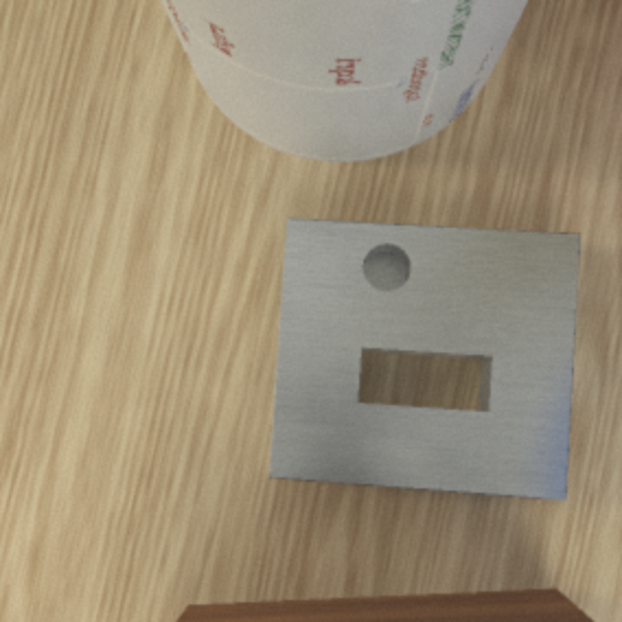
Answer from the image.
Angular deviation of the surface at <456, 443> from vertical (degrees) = 90
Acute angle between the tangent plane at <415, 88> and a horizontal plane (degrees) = 89
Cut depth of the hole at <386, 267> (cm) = 1.1
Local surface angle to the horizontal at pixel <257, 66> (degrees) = 90
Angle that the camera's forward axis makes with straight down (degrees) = 7
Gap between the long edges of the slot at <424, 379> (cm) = 1.4
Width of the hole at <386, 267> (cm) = 1.2
